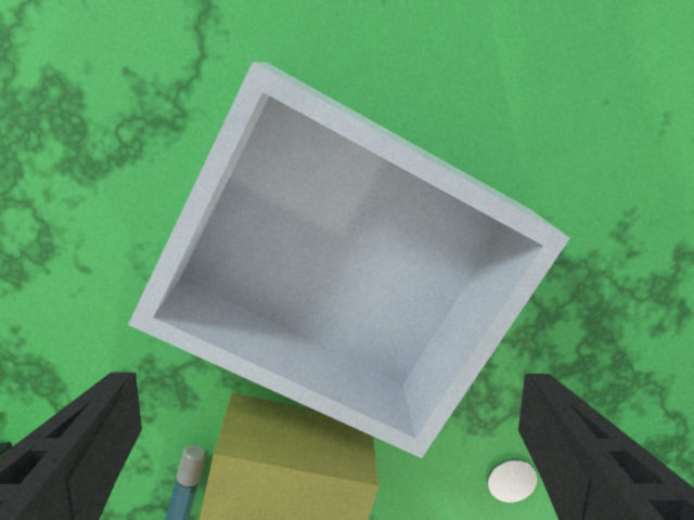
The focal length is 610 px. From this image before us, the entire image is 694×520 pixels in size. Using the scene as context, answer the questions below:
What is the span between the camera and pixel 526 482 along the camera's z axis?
10.50 inches

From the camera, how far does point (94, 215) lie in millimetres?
226

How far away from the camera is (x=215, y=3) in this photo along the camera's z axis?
0.673 feet

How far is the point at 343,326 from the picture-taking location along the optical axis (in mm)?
240

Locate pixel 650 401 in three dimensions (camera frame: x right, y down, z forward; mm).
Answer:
(129, 60, 258)

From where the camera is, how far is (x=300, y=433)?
0.236 meters

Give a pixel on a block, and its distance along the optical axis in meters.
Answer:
(288, 465), 0.216 meters

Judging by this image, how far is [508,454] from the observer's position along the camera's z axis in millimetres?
264

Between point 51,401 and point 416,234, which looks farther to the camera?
point 51,401

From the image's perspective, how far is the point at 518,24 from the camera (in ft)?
0.689

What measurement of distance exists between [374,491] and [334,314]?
0.066 metres

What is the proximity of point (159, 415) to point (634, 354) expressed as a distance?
199 mm

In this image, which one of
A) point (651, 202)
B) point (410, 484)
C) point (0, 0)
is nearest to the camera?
point (0, 0)

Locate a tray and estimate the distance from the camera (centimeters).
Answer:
(343, 264), 23.2 centimeters

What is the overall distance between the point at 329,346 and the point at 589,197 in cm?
11.5

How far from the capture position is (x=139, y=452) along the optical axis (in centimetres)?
25.9

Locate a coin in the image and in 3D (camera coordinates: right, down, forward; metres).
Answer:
(512, 480), at (0.072, 0.097, 0.266)

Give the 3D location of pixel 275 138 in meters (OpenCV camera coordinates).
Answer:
(-0.025, -0.043, 0.217)

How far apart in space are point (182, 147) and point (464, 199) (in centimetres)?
10.3

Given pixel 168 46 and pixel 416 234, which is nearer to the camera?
pixel 168 46
